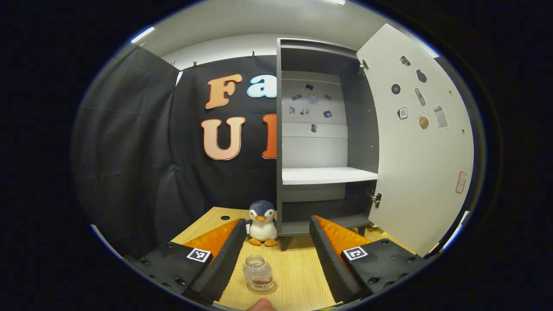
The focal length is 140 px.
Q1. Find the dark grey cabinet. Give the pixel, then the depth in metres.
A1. <322, 142>, 0.653 metres

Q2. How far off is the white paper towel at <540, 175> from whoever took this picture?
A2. The camera can't see the white paper towel from here.

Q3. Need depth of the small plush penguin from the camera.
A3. 0.462 metres

